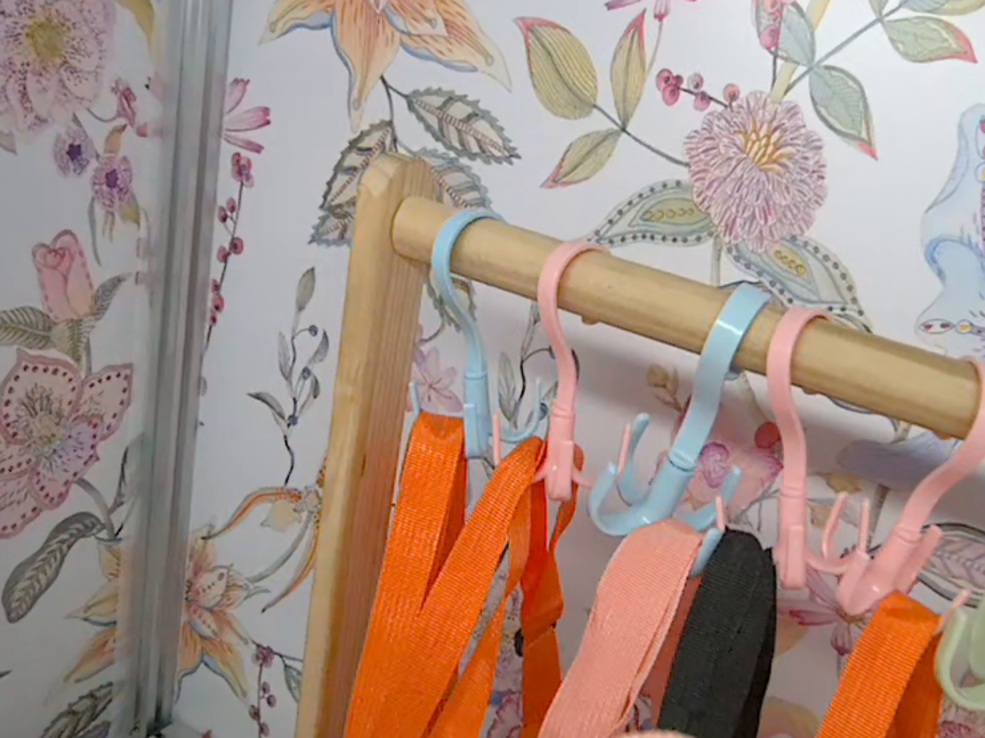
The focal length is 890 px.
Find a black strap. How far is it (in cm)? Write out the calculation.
Position in the image: (727, 633)
Edges: (677, 641), (771, 666)
Apparent size = √((771 − 677)² + (666 − 641)²) = 97 px
Real size ≈ 4.4 cm
Depth = focal length × real size / apparent size = 890 × 4.4 / 97 = 40.4 cm
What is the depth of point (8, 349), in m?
0.682
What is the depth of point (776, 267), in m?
0.616
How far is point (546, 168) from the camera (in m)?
0.666
